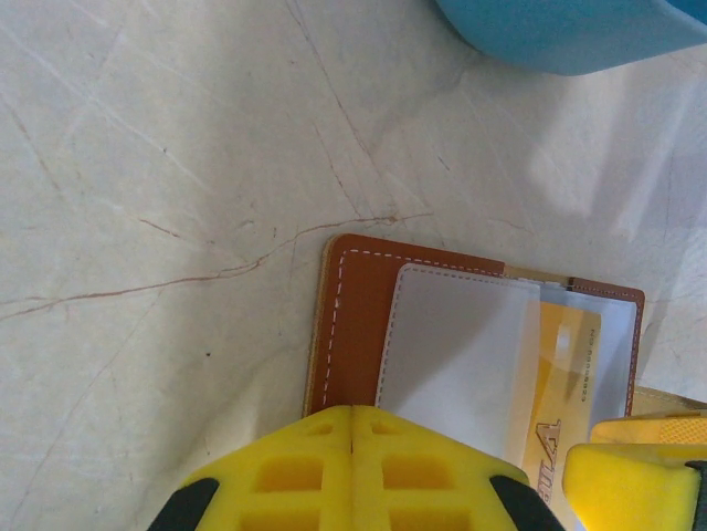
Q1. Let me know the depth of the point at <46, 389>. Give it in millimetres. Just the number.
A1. 64

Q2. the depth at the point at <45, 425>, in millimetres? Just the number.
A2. 64

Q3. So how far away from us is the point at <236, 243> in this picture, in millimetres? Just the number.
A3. 81

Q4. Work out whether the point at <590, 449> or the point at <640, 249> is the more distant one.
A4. point at <640, 249>

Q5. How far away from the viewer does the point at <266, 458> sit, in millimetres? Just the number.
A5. 70

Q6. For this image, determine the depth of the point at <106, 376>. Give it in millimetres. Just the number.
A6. 69

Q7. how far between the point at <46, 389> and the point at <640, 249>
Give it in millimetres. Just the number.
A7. 223

